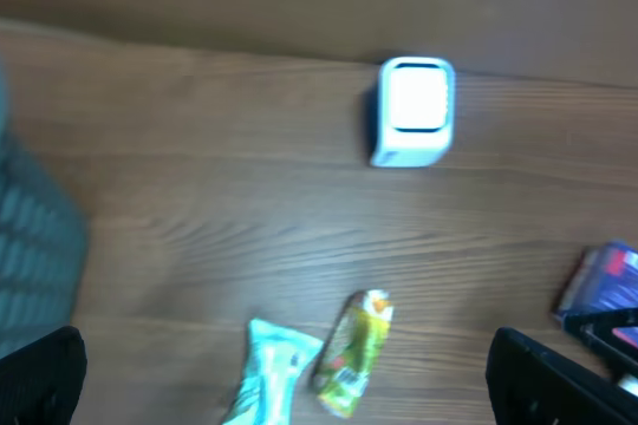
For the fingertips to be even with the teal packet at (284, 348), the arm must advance 25.0 centimetres.
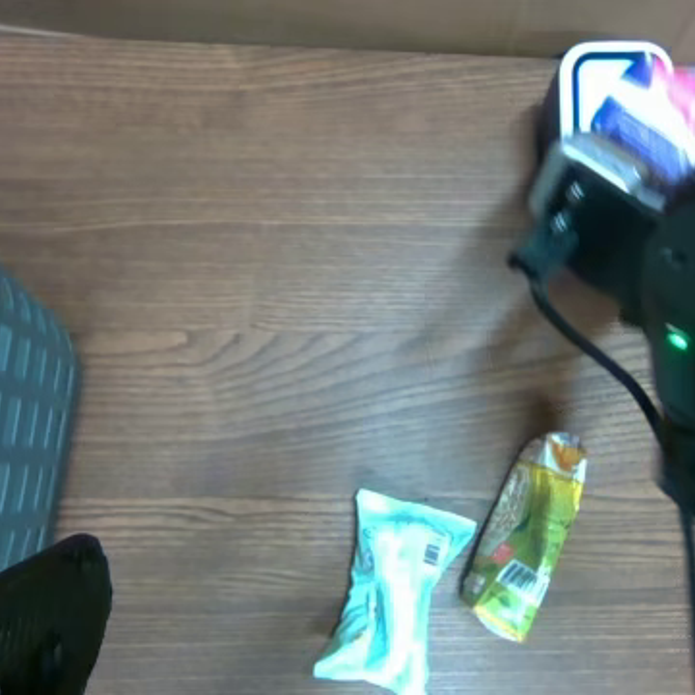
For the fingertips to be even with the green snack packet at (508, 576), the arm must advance 23.0 centimetres.
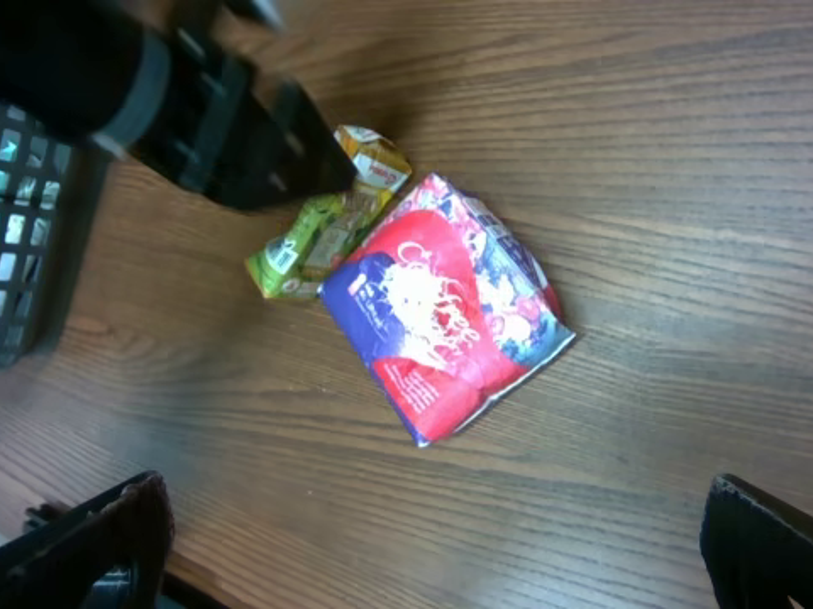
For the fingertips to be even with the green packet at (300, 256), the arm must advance 29.3 centimetres.
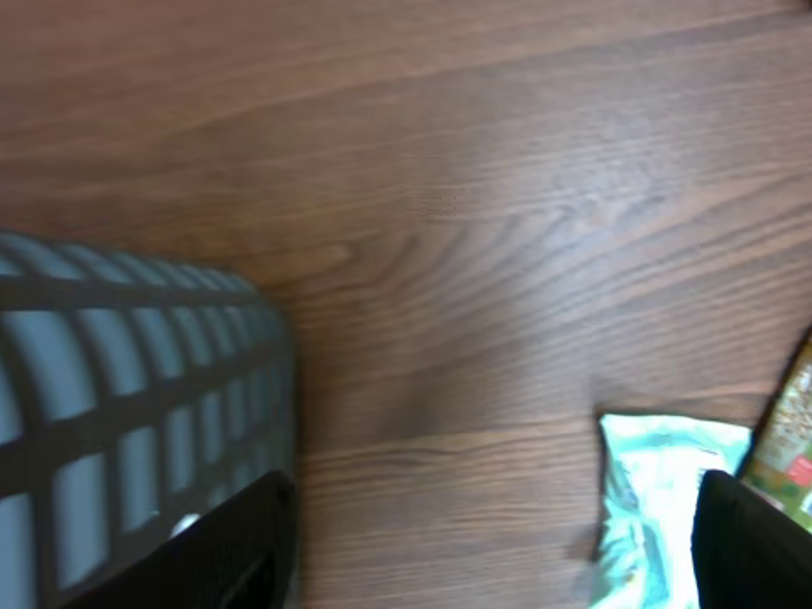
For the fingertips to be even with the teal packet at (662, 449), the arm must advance 17.1 centimetres.
